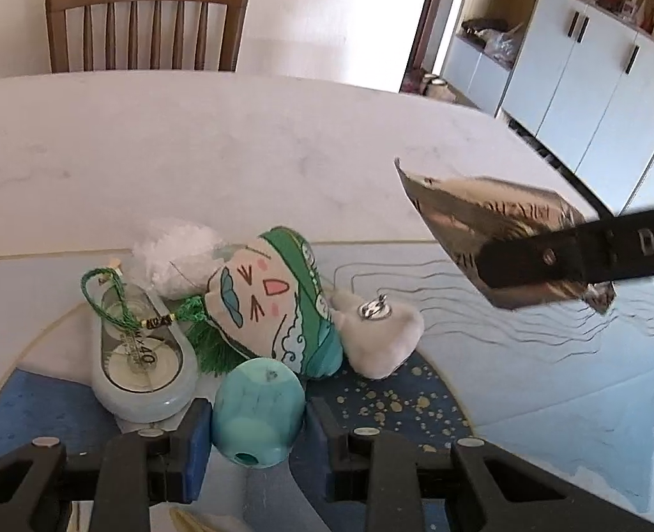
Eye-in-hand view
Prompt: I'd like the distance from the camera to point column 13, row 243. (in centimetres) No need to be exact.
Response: Roughly 25 cm from the viewpoint.

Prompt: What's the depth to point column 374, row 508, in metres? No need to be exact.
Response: Close to 0.07 m.

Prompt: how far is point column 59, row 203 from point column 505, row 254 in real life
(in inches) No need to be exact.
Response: About 11 in apart.

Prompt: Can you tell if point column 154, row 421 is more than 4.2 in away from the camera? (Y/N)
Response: Y

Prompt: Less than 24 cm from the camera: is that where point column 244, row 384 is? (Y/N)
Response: Y

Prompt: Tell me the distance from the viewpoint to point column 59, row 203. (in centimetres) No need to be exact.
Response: I'd estimate 29 cm.

